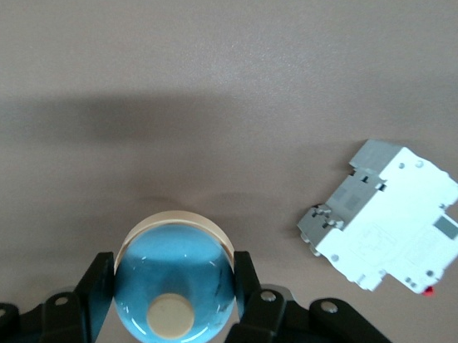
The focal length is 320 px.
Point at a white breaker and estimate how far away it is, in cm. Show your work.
Location: (383, 214)
Edge pixels: (347, 278), (436, 166)
Size in the image = √((436 − 347)² + (278 − 166)²) = 143 px
Real size ≈ 7.7 cm
Distance = focal length × real size / size in the image = 320 × 7.7 / 143 = 17.2 cm
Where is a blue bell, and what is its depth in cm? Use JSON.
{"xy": [174, 284], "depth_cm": 13.6}
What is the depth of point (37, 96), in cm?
19.7
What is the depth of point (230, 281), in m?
0.15
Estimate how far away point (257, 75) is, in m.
0.19
